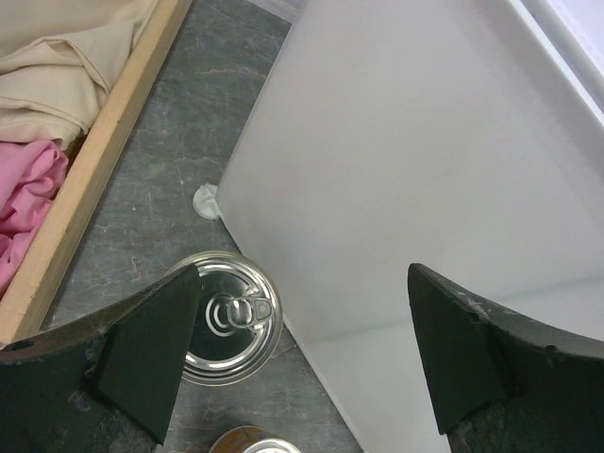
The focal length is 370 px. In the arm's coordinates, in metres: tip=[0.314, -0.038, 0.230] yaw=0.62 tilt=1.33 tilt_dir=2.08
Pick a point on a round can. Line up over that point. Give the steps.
Round can: pixel (243, 439)
Going straight down, the gripper lands at: (233, 319)
Offset right in the picture ~ 0.028 m
Offset up in the picture ~ -0.076 m
Picture right, in the arm's axes = (cos(yaw), sin(yaw)) = (cos(0.62), sin(0.62)) = (0.814, 0.581)
Picture up, in the arm's axes = (-sin(yaw), cos(yaw)) = (-0.581, 0.814)
Move = offset right * picture right + offset up * picture up = 0.028 * (0.814, 0.581) + (-0.076) * (-0.581, 0.814) = (0.067, -0.046) m
New position = tip + move = (0.314, -0.038) + (0.067, -0.046) = (0.381, -0.084) m
Distance to move = sqrt(0.067**2 + (-0.046)**2) = 0.081 m
Already lined up (within 0.02 m)? 0.081 >= 0.02, so no
